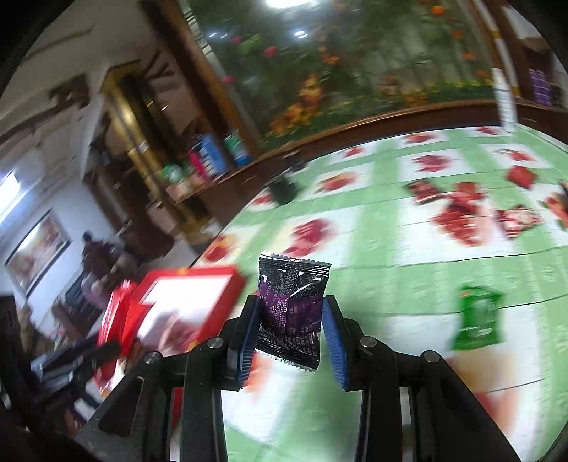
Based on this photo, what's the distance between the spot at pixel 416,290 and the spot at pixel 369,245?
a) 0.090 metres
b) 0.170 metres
a) 0.090 metres
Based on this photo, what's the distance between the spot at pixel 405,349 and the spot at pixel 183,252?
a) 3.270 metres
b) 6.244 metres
a) 3.270 metres
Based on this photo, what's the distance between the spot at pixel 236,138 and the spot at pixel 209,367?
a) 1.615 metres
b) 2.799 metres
a) 1.615 metres
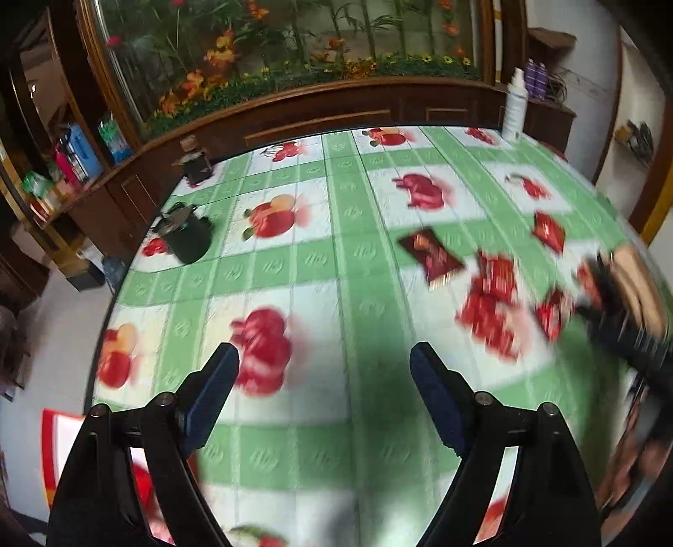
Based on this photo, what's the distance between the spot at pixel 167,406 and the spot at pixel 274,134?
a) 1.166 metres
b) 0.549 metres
a) 1.166 metres
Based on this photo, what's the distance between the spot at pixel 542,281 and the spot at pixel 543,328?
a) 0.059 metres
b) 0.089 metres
a) 0.059 metres
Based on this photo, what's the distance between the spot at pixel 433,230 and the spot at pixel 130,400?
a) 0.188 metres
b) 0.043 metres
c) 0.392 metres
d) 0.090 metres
c) 0.392 metres
